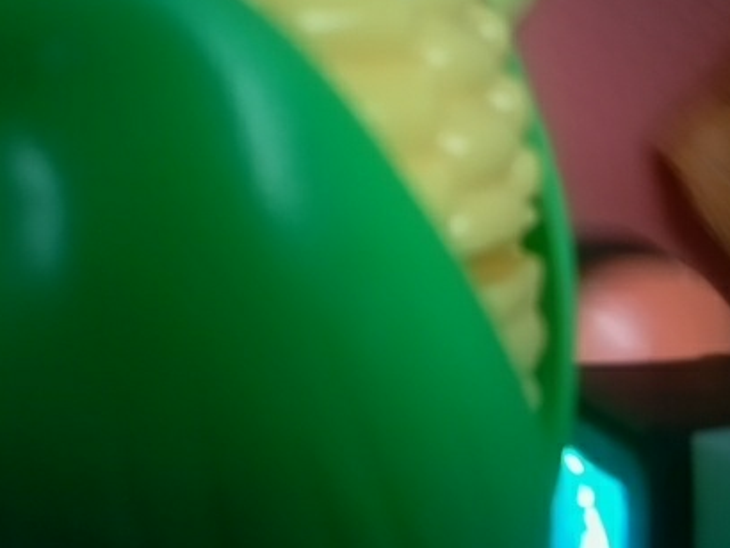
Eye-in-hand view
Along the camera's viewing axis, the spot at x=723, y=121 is 20.1 centimeters out.
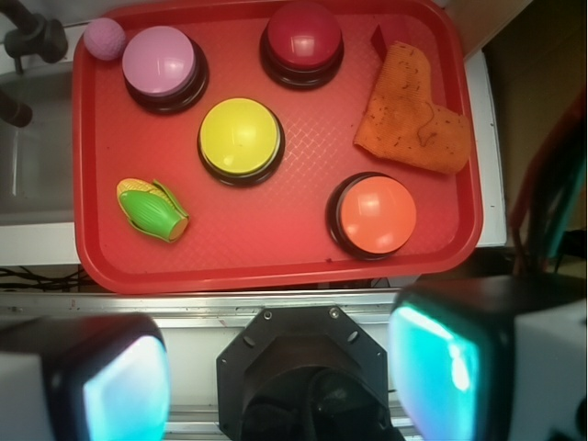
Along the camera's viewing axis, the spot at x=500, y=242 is 31.6 centimeters out.
